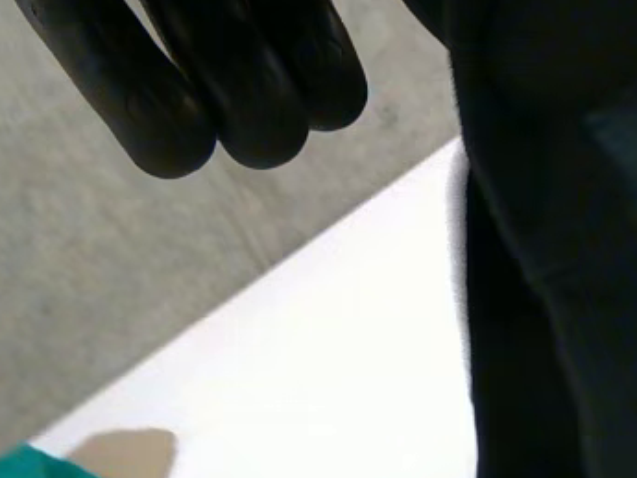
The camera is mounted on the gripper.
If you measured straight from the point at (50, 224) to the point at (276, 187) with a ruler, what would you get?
About 231mm

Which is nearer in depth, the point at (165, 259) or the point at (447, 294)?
The point at (447, 294)

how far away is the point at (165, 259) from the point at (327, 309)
About 183mm

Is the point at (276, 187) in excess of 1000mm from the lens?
No

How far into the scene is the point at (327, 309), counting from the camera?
About 675mm

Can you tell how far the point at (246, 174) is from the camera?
About 765mm

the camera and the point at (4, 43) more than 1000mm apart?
No

